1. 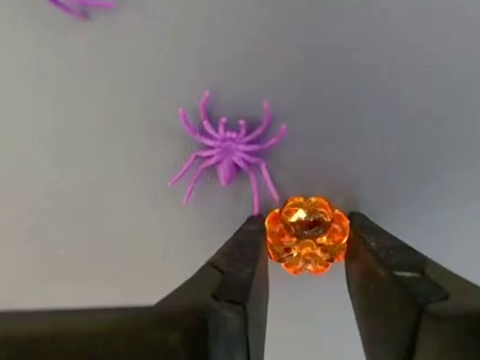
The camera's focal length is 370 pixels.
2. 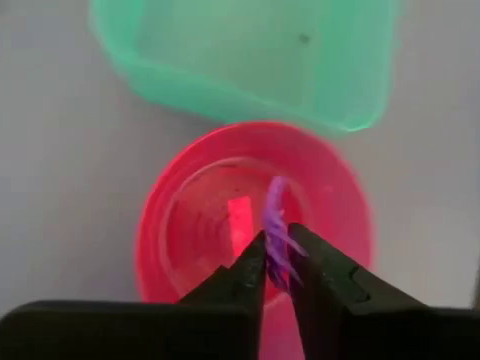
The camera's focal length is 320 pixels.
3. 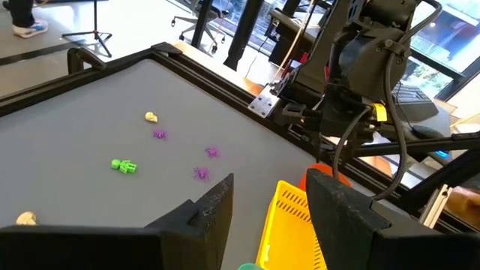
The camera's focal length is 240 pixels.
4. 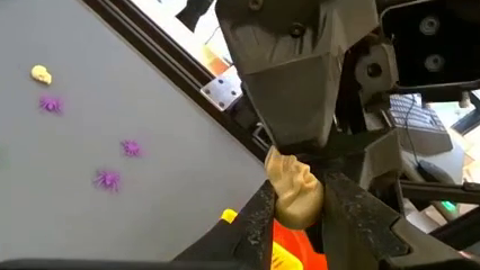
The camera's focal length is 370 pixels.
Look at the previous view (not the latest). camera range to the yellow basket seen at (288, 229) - 40.6 cm
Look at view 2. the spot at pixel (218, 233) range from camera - 18.7 cm
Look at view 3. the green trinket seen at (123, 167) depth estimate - 36.3 cm
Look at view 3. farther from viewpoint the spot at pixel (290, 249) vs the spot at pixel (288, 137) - The spot at pixel (288, 137)
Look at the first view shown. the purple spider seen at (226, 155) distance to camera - 10.0 cm
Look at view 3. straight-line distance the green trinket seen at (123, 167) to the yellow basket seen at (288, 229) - 28.2 cm
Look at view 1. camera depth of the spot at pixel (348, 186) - 10.2 cm
